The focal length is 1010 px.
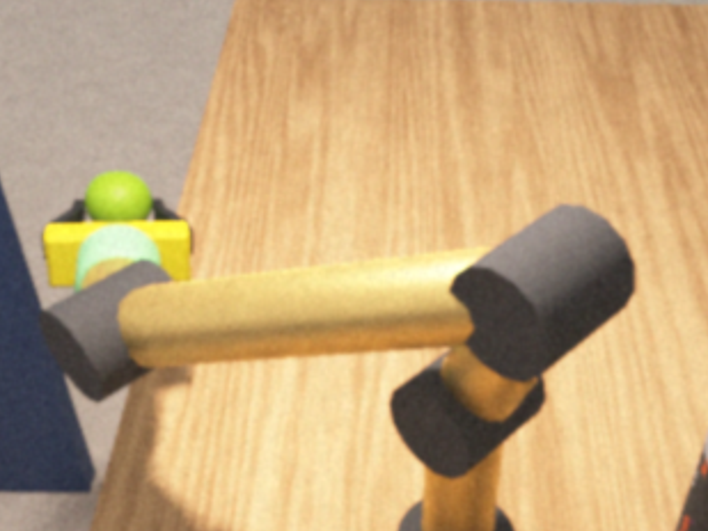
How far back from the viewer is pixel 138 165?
2.462 meters

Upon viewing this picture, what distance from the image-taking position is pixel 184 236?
34.64 inches

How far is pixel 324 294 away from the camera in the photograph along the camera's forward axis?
0.634 m

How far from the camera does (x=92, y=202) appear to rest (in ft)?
3.210

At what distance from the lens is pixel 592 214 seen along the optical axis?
0.586m

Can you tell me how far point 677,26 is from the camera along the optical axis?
156.0cm

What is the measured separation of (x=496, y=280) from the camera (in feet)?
1.809
